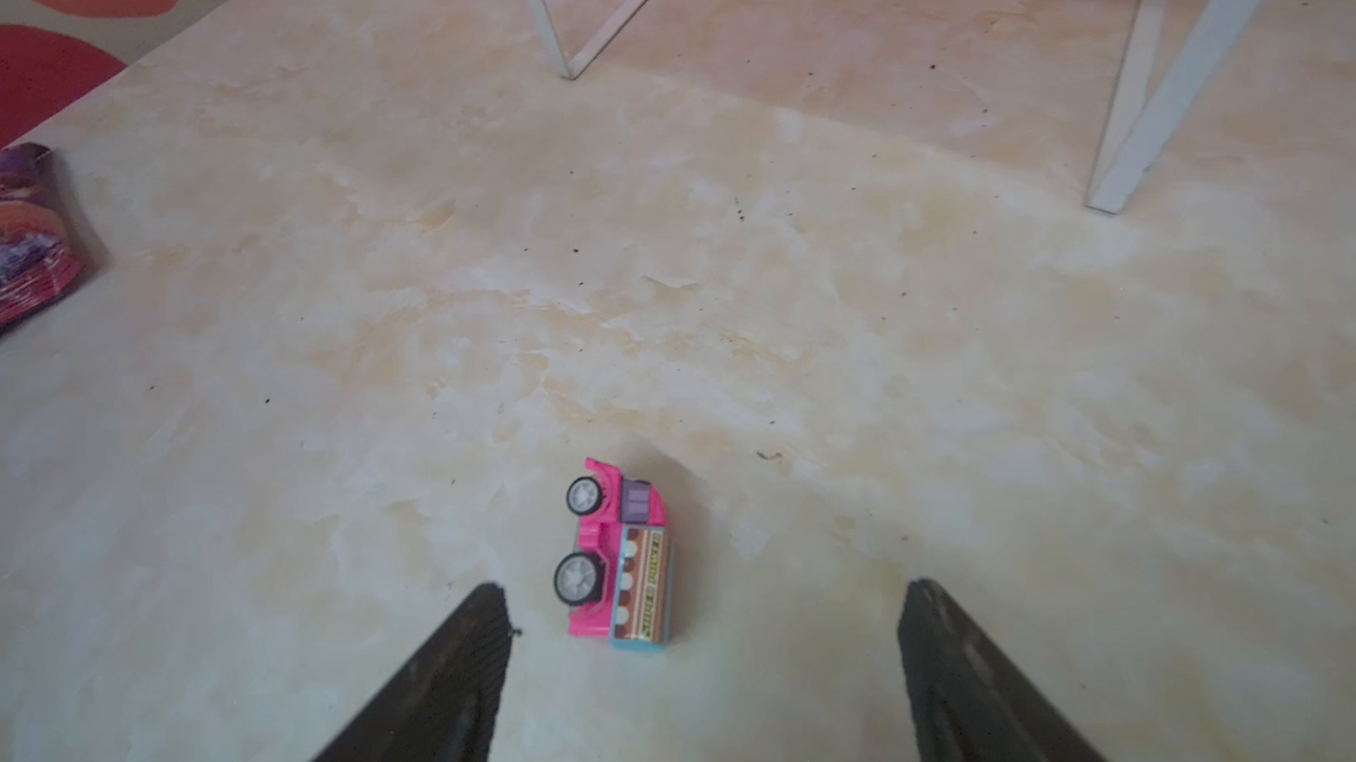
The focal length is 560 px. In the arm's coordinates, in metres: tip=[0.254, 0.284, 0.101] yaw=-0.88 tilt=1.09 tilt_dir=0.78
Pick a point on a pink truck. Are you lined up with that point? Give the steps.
Pink truck: at (610, 577)
Going straight down, the gripper lands at: (750, 662)
Error right in the image ≈ -0.038 m
Error up in the image ≈ 0.018 m
Image right, in the arm's axes = (cos(yaw), sin(yaw)) = (cos(-0.88), sin(-0.88)) = (0.637, -0.771)
Image up, in the arm's axes = (-sin(yaw), cos(yaw)) = (0.771, 0.637)
Move = error right × image right + error up × image up = -0.038 × (0.637, -0.771) + 0.018 × (0.771, 0.637) = (-0.010, 0.041) m
Goal = tip + move = (0.254, 0.284) + (-0.010, 0.041) = (0.244, 0.325) m
Distance to move = √((-0.010)² + 0.041²) = 0.042 m
Lined up (within 0.02 m)? 0.042 ≥ 0.02, so no
